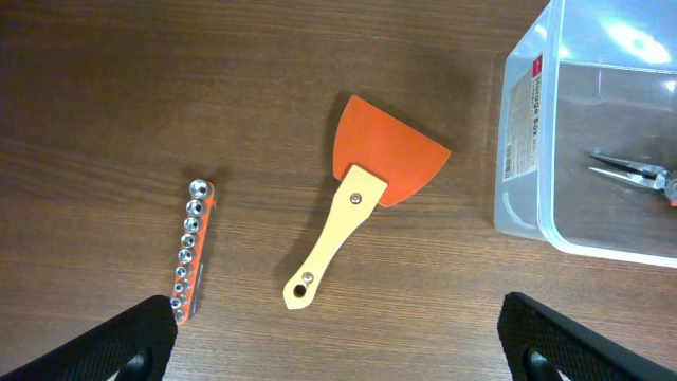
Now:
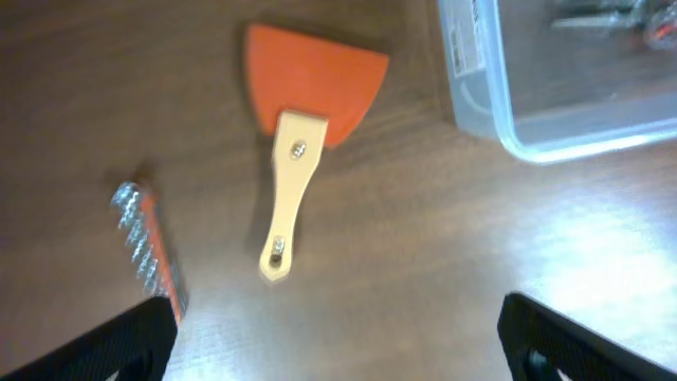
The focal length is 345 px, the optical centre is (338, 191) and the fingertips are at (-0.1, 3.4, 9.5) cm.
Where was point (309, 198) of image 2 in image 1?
[348, 244]
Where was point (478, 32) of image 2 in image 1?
[536, 142]
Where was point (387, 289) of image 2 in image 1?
[391, 357]
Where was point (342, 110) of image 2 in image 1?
[401, 180]
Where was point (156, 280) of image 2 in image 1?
[186, 271]
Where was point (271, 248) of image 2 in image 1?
[299, 278]
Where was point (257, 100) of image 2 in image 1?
[335, 151]
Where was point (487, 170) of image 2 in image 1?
[511, 272]
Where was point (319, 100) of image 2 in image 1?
[385, 167]
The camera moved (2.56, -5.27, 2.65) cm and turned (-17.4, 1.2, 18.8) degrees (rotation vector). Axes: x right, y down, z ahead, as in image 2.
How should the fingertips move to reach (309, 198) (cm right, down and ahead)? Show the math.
In image 1: (348, 244)
Lens distortion: small
Without the rotation = (348, 244) rotated by (17.4, -1.2, -18.8) degrees = (340, 135)
Parallax in y = 135 - 198 = -63 px
Pixels from centre = 135 - 191 = -56 px
Depth = (focal length · move down - pixels from centre · move ahead) / parallax = (345 · (-5.27) - (-56) · 2.65) / (-63) = (-1818.15 - (-148.4)) / (-63) = -1669.75 / (-63) = 26.5 cm
Right of the camera = (x - centre x) · depth / focal length = (309 - 338) · 26.5 / 345 = -2.2 cm
Down from the camera = (y - centre y) · depth / focal length = (198 - 191) · 26.5 / 345 = 0.5 cm
Offset = (right, down, depth) - fingertips = (-2.2, 0.5, 26.5) - (-0.1, 3.4, 9.5) = (-2.1, -2.9, 17.0) cm
Between the fingers? no
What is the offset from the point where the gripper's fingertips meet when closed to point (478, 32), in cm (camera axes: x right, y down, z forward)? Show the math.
In image 1: (536, 142)
Lens distortion: small
Without the rotation = (536, 142) rotated by (17.4, -1.2, -18.8) degrees = (503, -41)
Parallax in y = -41 - 32 = -73 px
Pixels from centre = -41 - 191 = -232 px
Depth = (focal length · move down - pixels from centre · move ahead) / parallax = (345 · (-5.27) - (-232) · 2.65) / (-73) = (-1818.15 - (-614.8)) / (-73) = -1203.35 / (-73) = 16.5 cm
Right of the camera = (x - centre x) · depth / focal length = (478 - 338) · 16.5 / 345 = 6.7 cm
Down from the camera = (y - centre y) · depth / focal length = (32 - 191) · 16.5 / 345 = -7.6 cm
Offset = (right, down, depth) - fingertips = (6.7, -7.6, 16.5) - (-0.1, 3.4, 9.5) = (6.8, -11.0, 7.0) cm
Between the fingers? no
